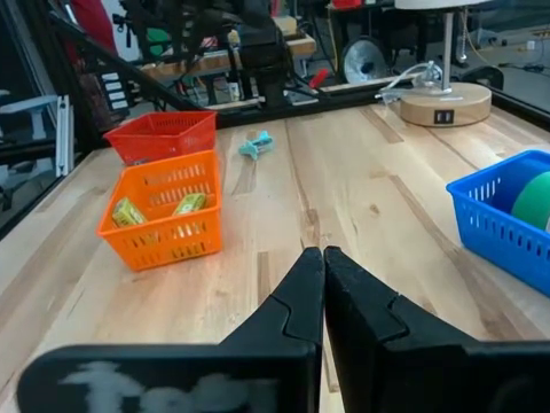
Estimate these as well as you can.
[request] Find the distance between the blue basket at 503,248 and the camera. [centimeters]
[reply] The depth is 27.4 centimetres.
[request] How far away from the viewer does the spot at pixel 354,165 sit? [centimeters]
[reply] Around 49.4 centimetres.
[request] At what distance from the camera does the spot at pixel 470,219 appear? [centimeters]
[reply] I'd say 29.4 centimetres.
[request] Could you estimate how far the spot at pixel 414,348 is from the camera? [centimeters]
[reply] That's 5.5 centimetres.
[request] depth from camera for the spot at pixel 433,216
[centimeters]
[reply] Depth: 36.7 centimetres.
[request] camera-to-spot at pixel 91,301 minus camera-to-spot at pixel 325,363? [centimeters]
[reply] I'd say 9.6 centimetres.
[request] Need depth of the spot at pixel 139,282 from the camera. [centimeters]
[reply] Roughly 35.7 centimetres from the viewpoint.
